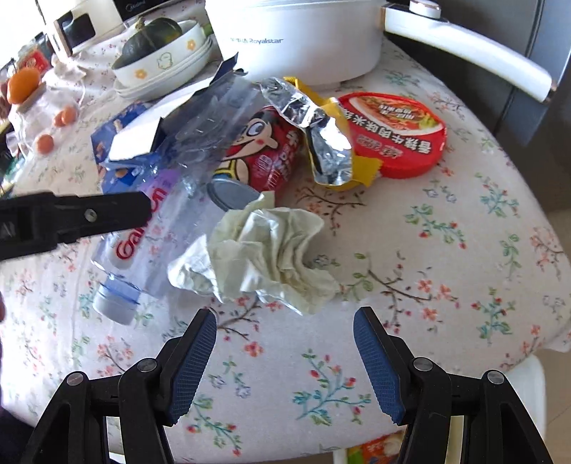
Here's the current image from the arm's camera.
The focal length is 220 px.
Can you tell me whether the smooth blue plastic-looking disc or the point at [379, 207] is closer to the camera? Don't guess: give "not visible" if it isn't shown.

not visible

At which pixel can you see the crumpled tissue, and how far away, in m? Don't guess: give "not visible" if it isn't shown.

[264, 253], 0.142 metres

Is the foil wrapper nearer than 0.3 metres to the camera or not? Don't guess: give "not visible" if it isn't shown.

Yes.

